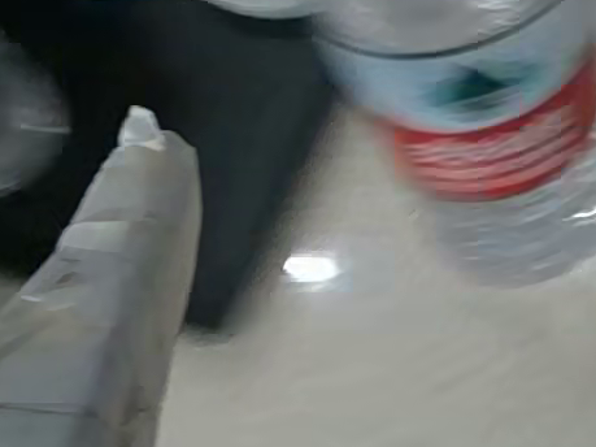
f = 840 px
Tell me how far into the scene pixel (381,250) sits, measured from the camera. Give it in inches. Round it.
11 inches

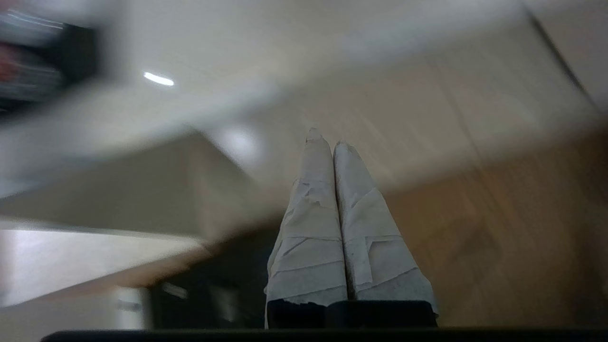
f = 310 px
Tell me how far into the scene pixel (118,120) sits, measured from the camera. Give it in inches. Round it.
17 inches

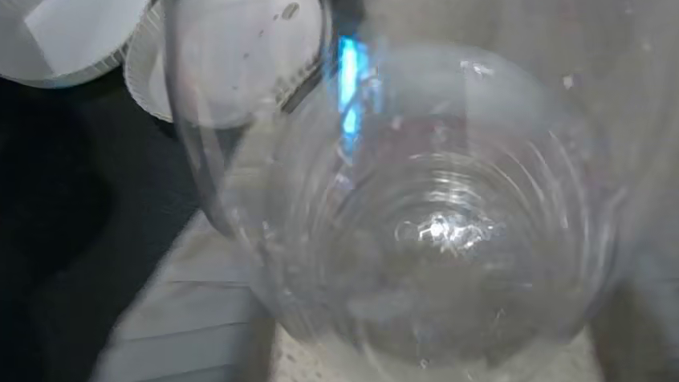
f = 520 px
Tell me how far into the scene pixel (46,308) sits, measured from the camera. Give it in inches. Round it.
9 inches

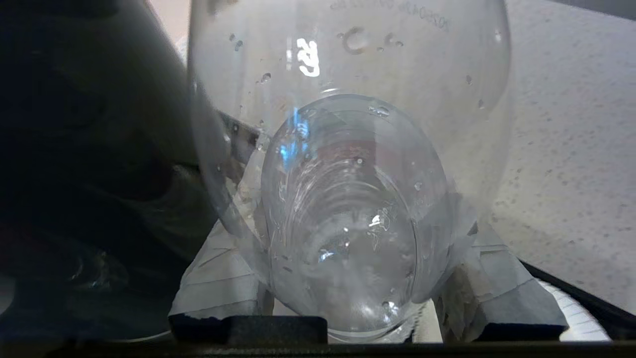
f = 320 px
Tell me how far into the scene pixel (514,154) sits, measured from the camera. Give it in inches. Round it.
10 inches

